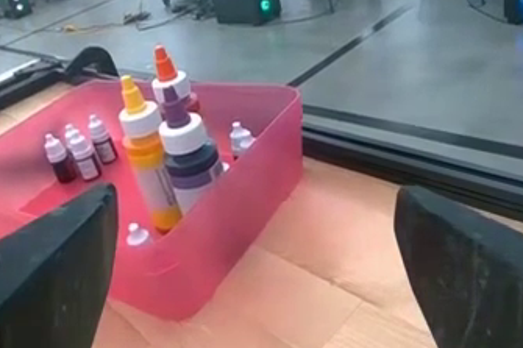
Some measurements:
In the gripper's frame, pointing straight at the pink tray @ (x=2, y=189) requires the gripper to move down.
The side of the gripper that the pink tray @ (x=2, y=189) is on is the left.
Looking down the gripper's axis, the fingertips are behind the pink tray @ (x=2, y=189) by 308 mm.
